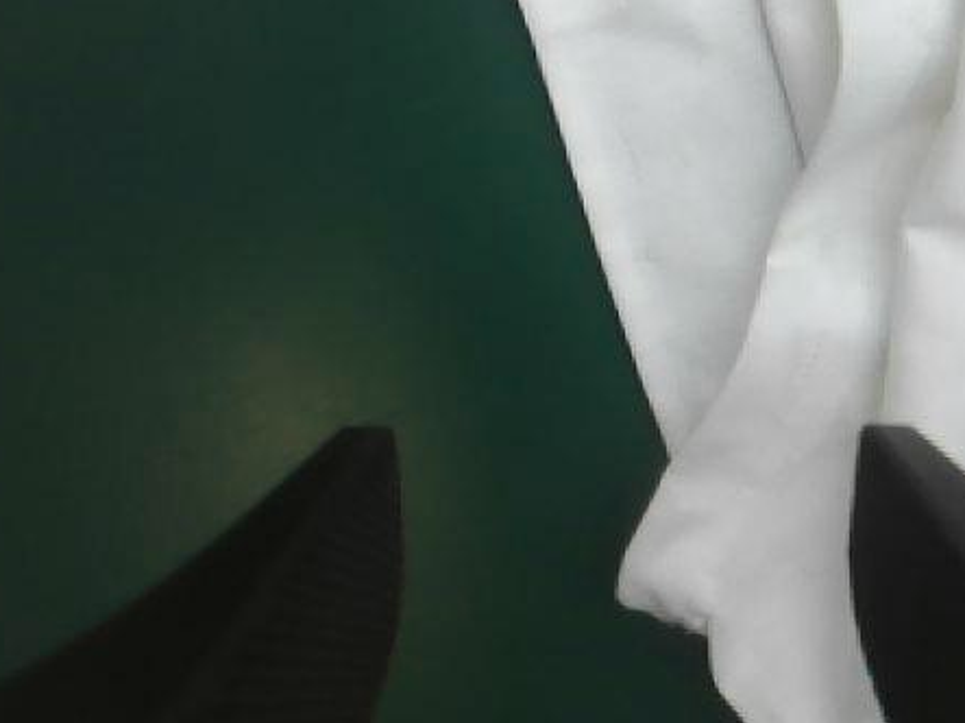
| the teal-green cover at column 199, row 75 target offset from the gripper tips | 3.9 inches to the left, 0.6 inches up, 5.7 inches forward |
